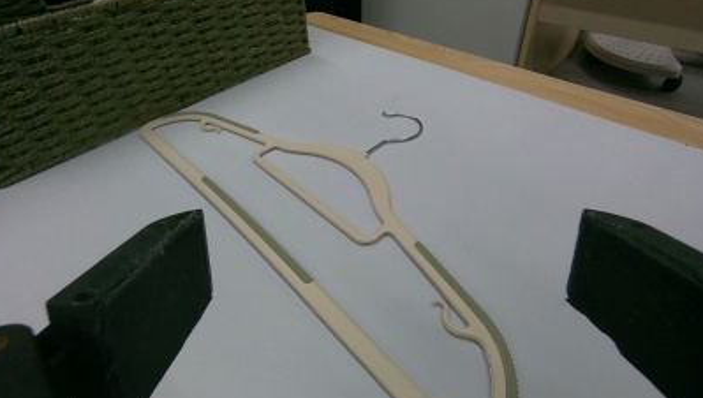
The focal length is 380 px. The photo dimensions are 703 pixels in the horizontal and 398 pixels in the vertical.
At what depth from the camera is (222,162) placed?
1.154 feet

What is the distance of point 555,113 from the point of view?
375 millimetres

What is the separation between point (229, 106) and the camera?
0.426m

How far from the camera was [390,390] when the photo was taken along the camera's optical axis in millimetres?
199

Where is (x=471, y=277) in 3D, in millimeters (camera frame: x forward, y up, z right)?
(246, -50, 77)

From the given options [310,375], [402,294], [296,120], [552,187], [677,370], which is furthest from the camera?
[296,120]

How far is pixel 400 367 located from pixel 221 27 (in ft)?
1.277

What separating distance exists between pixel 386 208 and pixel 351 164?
2.47 inches

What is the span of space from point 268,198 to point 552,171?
23.5 cm

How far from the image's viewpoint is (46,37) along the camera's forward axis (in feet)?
1.054

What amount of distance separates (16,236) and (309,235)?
23.2 centimetres

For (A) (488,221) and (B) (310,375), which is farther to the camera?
(A) (488,221)

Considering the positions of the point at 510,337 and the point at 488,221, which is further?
the point at 488,221

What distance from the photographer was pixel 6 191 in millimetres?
342

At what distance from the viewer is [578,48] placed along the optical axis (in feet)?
5.997

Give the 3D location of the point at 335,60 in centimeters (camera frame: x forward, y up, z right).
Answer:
(49.8, 18.0, -2.0)

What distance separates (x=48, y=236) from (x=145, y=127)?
14.8cm

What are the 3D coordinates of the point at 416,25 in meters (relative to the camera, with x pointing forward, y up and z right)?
(1.625, 0.740, 0.278)

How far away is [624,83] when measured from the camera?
5.181 feet

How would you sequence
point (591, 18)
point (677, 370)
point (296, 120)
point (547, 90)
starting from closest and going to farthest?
point (677, 370) → point (296, 120) → point (547, 90) → point (591, 18)

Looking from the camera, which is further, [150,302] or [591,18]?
[591,18]

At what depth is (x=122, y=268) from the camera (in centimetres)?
6.6

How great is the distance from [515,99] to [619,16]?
43.38 inches
